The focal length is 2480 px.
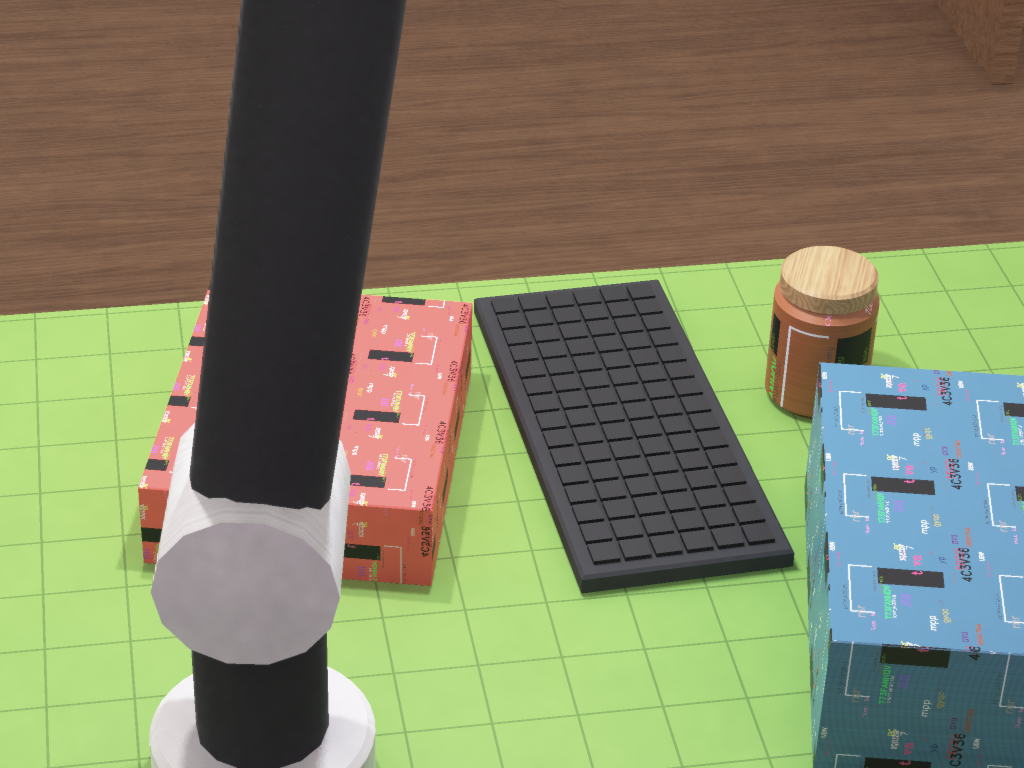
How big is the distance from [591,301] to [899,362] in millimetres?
210

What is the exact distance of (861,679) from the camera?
1293 millimetres

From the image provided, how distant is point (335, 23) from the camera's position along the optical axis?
1.029 metres

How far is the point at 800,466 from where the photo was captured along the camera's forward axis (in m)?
1.559

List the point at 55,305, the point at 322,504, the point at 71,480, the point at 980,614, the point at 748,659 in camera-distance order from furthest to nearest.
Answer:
1. the point at 55,305
2. the point at 71,480
3. the point at 748,659
4. the point at 980,614
5. the point at 322,504

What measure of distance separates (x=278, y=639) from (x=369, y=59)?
310mm

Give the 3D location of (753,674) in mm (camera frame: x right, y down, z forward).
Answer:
(136, 164, 1400)

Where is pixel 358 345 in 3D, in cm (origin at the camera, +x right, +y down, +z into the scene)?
(-9.6, -2.4, 155.4)

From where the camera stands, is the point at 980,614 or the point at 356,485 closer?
the point at 980,614

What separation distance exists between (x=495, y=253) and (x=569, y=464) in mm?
1810

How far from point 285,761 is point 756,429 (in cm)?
44.6

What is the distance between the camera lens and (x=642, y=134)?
11.795ft

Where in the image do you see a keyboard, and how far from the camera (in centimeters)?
(628,438), 155.2 centimeters

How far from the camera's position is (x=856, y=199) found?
11.359 ft

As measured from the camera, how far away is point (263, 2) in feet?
3.395

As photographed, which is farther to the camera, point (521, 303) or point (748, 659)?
point (521, 303)

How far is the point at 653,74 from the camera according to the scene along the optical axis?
3.744 m

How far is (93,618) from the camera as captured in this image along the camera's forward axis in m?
1.424
